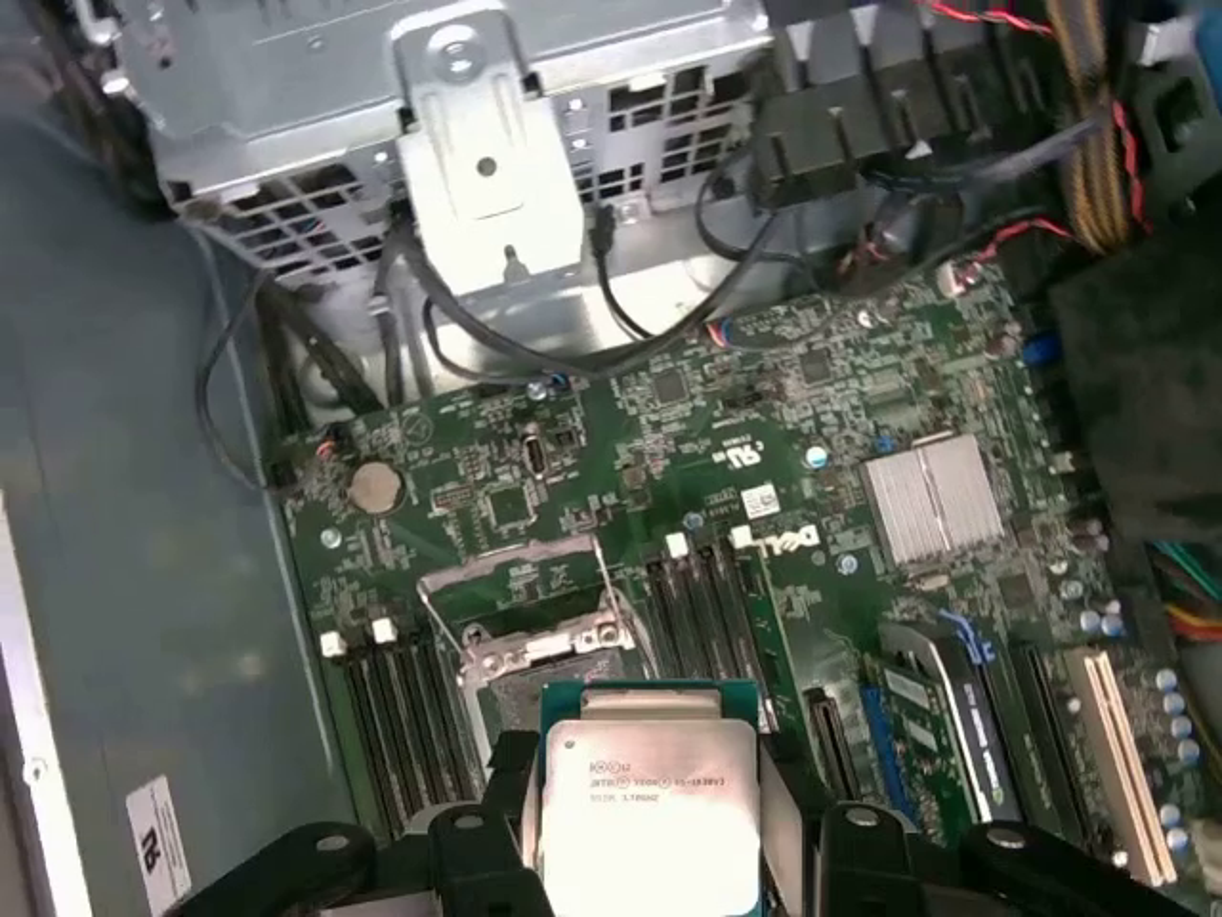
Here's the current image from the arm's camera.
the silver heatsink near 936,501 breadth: 4.4 cm
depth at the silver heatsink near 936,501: 28.9 cm
